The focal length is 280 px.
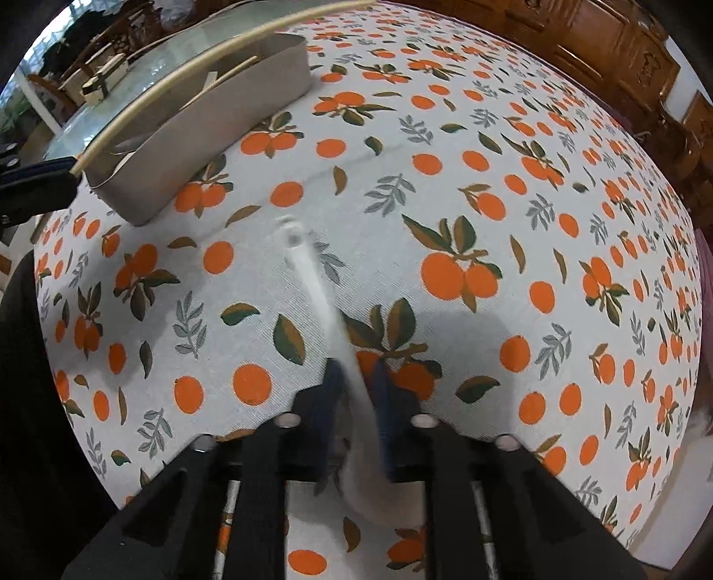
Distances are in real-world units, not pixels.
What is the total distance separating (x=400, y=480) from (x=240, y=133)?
0.777 ft

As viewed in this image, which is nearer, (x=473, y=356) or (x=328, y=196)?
(x=473, y=356)

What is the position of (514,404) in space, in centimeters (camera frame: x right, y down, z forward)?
(8.7, 5.6, 12.3)

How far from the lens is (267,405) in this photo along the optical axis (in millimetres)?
125

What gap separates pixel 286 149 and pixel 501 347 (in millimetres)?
190

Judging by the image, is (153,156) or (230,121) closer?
(153,156)

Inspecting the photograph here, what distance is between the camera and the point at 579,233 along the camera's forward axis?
0.154 m

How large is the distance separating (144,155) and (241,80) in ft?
0.282

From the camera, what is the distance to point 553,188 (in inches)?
6.49

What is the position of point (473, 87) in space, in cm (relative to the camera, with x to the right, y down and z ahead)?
(12.6, -22.7, 20.5)

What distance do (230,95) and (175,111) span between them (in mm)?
123

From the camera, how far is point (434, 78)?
20.6 centimetres

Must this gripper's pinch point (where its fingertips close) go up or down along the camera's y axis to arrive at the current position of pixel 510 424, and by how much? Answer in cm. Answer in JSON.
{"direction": "down", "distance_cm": 2.9}

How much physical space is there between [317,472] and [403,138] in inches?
8.06

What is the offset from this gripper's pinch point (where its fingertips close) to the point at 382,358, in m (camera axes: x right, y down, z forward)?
(0.012, -0.009, 0.002)

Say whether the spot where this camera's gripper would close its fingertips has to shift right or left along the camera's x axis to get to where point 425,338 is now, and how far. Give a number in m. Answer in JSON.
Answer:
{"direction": "right", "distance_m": 0.034}

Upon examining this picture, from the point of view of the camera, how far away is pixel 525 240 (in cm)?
15.0

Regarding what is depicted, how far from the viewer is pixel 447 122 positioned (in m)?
0.182

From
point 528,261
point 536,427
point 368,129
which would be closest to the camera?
point 536,427

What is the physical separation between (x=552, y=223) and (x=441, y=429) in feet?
0.560

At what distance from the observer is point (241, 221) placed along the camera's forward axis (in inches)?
6.07

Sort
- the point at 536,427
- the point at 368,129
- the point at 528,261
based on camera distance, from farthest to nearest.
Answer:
the point at 368,129, the point at 528,261, the point at 536,427

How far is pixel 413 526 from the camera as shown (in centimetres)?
10.3

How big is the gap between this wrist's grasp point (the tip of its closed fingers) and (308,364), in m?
0.024

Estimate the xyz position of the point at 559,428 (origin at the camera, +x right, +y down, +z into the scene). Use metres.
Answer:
(0.122, 0.076, 0.117)

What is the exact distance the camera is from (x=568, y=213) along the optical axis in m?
0.159

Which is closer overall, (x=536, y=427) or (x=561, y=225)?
(x=536, y=427)
